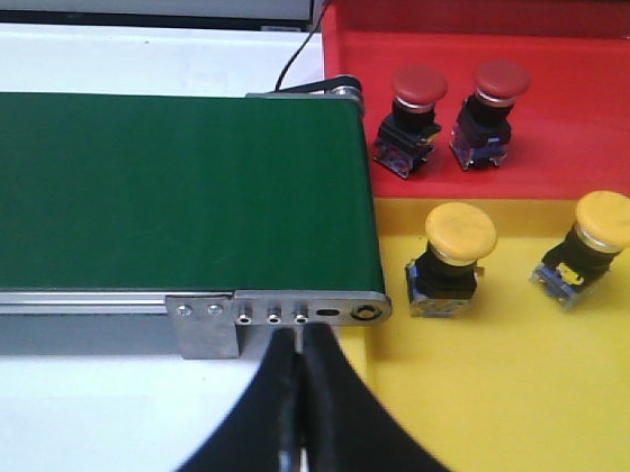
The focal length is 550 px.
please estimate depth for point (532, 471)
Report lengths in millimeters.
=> 296 mm
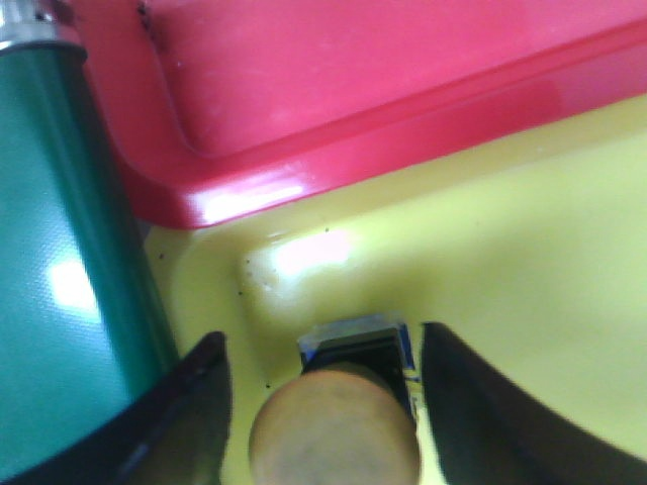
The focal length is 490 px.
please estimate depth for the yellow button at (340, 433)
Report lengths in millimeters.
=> 109 mm
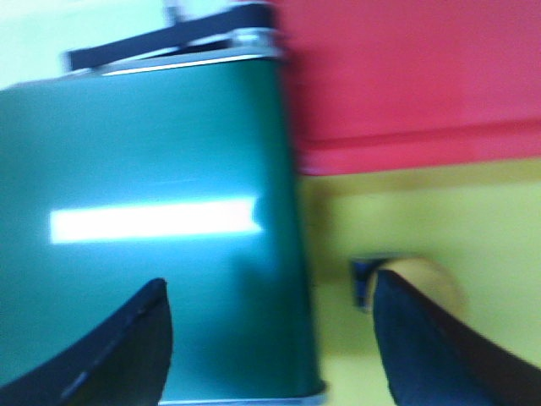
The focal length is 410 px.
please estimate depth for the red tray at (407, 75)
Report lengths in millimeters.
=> 253 mm
